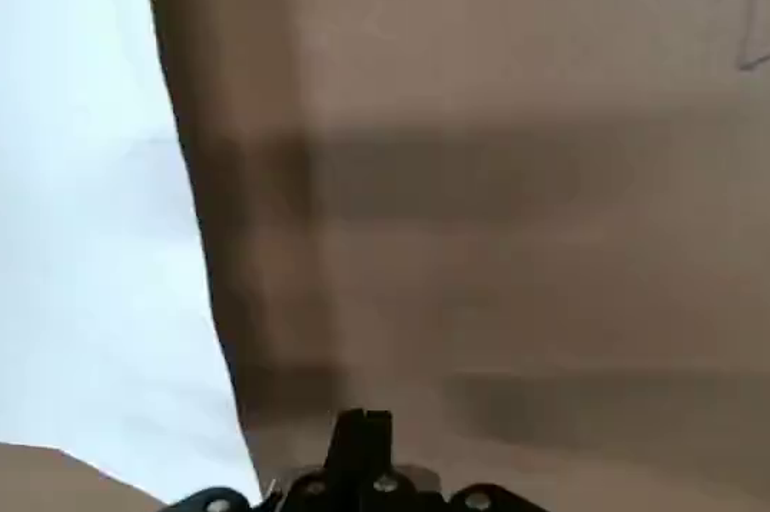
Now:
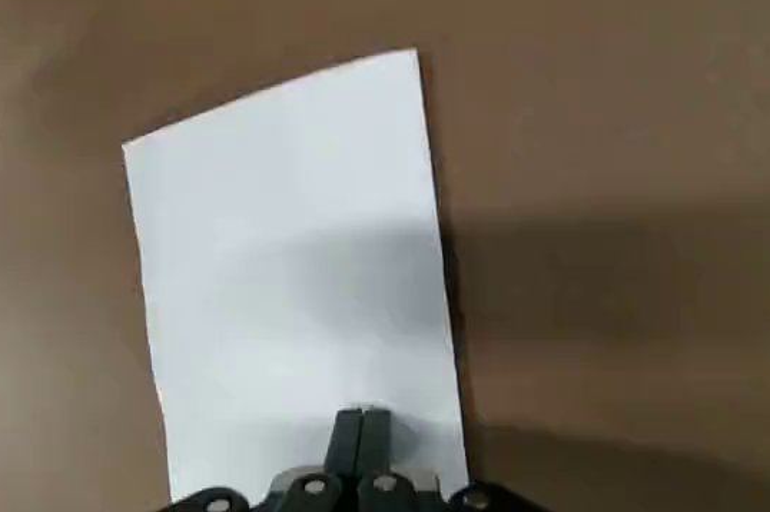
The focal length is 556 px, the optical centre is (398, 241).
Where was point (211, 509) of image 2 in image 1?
on the gripper
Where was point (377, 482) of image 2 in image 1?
on the gripper
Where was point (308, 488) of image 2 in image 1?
on the gripper
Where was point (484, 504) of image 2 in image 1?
on the gripper
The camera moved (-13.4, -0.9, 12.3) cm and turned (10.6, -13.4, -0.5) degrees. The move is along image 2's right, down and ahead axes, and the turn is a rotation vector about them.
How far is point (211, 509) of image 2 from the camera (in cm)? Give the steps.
Match in image 1: it moves with the camera, so can't triangulate
Depth ~ 10.1 cm
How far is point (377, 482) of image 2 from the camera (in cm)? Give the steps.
Match in image 1: it moves with the camera, so can't triangulate
Depth ~ 10.9 cm
